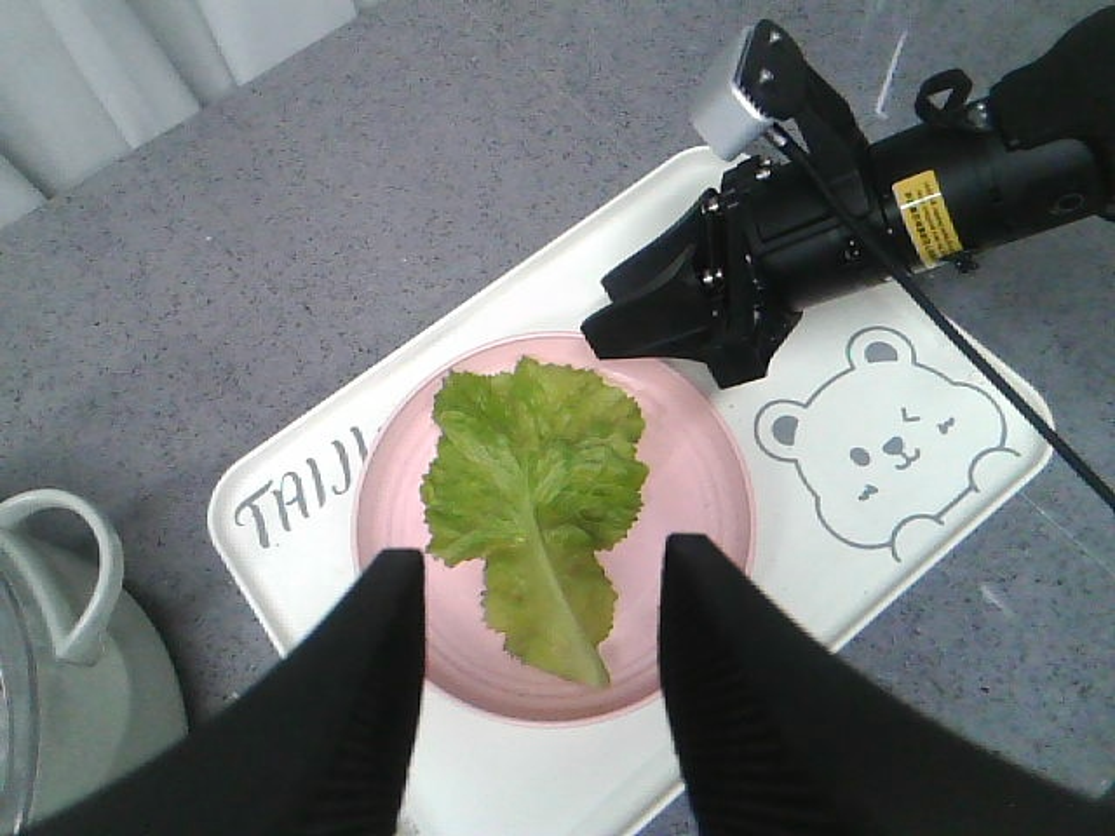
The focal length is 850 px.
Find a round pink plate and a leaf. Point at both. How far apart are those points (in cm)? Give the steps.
Round pink plate: at (694, 492), depth: about 42.0 cm
Leaf: at (535, 478), depth: about 41.4 cm
Offset in the image plane: about 7.8 cm
Depth offset = 42.0 - 41.4 = 0.6 cm
Straight-line distance = sqrt(offset in the image plane^2 + depth offset^2) = sqrt(7.8^2 + 0.6^2) = 7.8 cm
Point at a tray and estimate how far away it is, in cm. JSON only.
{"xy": [864, 373], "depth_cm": 44.0}
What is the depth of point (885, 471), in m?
0.416
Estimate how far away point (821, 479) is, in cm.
41.8
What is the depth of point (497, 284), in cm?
47.7
